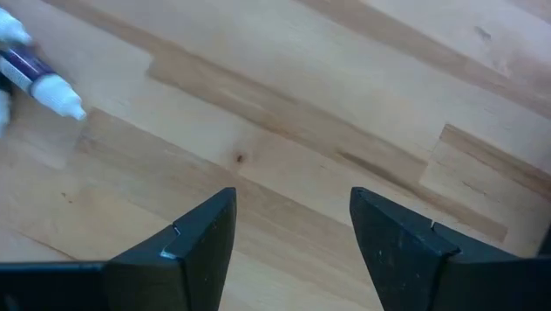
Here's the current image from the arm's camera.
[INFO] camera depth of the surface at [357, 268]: 18.3 cm
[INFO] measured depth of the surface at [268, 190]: 17.8 cm
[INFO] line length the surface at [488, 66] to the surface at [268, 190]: 16.4 cm
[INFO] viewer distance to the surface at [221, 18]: 17.2 cm
